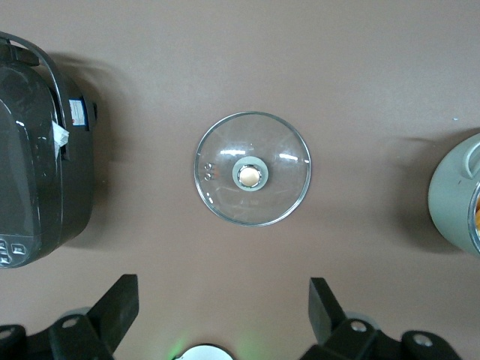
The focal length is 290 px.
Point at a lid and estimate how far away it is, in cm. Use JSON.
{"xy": [252, 159], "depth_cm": 56.9}
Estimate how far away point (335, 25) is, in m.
0.537
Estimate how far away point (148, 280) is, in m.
0.680
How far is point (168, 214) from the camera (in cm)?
64.1
